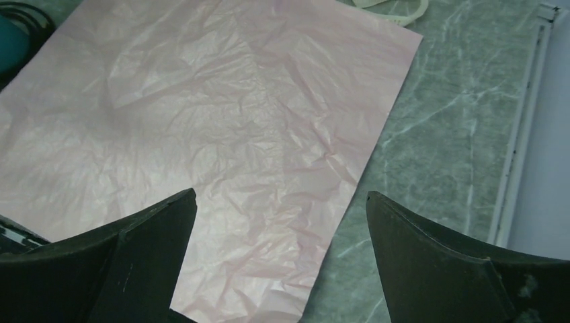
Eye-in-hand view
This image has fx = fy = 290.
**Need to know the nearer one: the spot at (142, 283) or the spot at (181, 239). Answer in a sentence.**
Measured from the camera, the closer of the spot at (142, 283) and the spot at (181, 239) is the spot at (142, 283).

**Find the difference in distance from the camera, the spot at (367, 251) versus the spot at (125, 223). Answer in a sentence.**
Subtracting the depth of the spot at (125, 223) from that of the spot at (367, 251) gives 31.0 centimetres.

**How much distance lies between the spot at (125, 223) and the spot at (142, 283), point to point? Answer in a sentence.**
The distance from the spot at (125, 223) to the spot at (142, 283) is 2.1 centimetres.

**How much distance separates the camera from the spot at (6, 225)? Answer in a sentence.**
The distance from the camera to the spot at (6, 225) is 41.4 centimetres.

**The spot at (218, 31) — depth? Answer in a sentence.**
The z-distance from the camera to the spot at (218, 31) is 48.0 centimetres.

